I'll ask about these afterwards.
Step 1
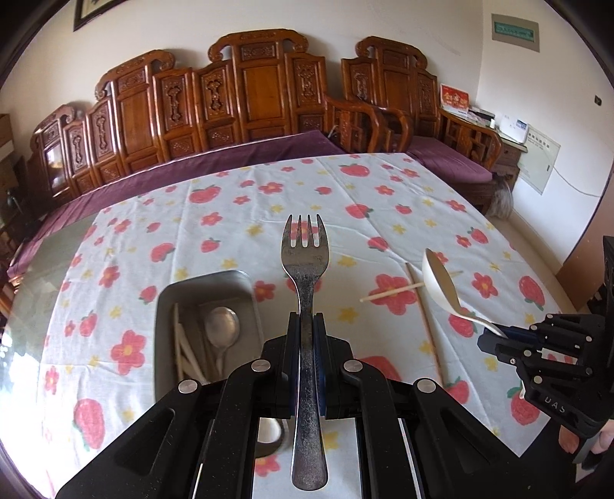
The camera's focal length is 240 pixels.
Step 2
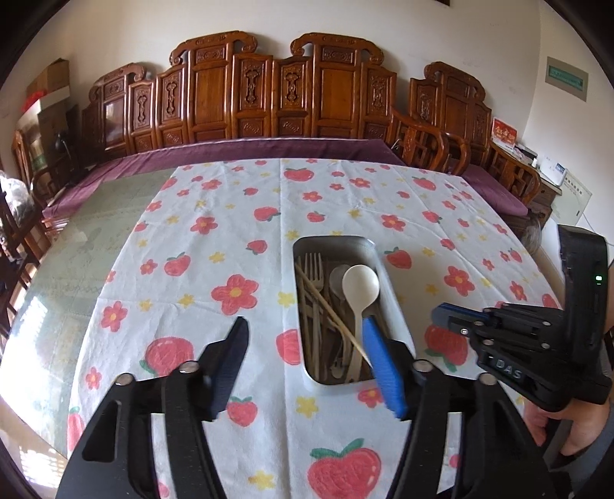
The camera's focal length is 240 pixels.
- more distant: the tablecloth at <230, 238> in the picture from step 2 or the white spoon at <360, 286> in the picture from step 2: The tablecloth.
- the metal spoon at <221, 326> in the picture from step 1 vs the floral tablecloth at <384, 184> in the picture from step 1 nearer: The metal spoon.
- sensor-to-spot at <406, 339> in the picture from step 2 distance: 239 millimetres.
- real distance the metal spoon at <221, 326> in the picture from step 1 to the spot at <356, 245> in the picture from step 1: 241 millimetres.
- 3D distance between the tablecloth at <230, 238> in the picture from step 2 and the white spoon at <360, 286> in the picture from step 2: 240 millimetres.
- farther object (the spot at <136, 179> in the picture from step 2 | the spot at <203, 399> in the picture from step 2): The spot at <136, 179> in the picture from step 2.
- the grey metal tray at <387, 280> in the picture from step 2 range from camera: 291 millimetres.
